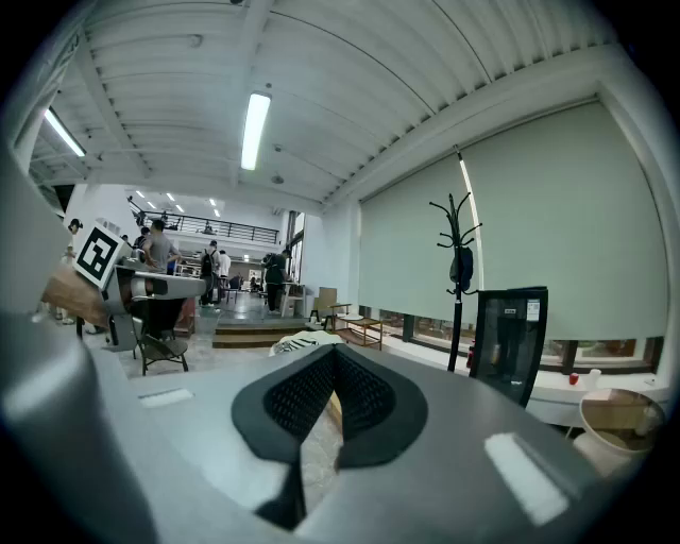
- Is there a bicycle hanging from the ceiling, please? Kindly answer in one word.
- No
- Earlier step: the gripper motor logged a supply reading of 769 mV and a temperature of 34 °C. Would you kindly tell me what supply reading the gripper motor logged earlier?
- 769 mV
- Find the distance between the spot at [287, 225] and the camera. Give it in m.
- Roughly 5.55 m
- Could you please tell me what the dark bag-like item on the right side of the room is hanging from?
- The black coat stand
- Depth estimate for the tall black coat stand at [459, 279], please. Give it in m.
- Roughly 0.88 m
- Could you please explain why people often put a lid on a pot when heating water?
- A lid traps heat and steam, so the water boils faster and uses less energy.
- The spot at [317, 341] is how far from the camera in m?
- Roughly 1.66 m
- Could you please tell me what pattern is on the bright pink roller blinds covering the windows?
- The blinds are not bright pink; they are a plain pale grey-green.
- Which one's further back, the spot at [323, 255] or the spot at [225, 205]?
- The spot at [225, 205]
